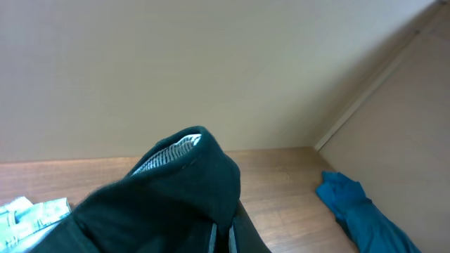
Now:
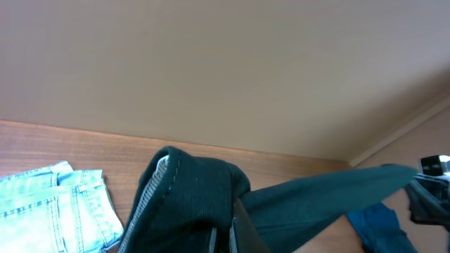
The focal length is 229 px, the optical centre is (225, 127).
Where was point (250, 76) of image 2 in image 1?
[203, 79]
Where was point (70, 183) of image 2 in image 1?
[31, 218]
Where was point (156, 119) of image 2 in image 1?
[117, 136]
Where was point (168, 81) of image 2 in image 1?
[122, 97]
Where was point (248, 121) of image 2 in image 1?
[211, 123]
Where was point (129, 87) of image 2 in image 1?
[82, 109]
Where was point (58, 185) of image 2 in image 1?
[16, 223]
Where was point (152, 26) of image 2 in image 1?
[95, 44]
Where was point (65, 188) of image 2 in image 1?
[26, 225]
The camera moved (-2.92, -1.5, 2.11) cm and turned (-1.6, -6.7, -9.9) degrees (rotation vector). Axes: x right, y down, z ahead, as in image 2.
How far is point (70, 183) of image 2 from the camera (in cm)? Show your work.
In image 1: (31, 218)
Lens distortion: small
Corrected for the turn = (31, 218) rotated by (1.6, 6.7, 9.9) degrees = (64, 174)
Shift in y = 174 - 183 = -9 px, too small to triangulate
Depth by eye: about 50.0 cm
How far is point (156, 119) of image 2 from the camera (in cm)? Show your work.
In image 1: (117, 136)
Lens distortion: small
Corrected for the turn = (117, 136) rotated by (1.6, 6.7, 9.9) degrees = (149, 114)
Shift in x = 149 - 156 = -7 px, too small to triangulate
Depth by eye: about 67.3 cm
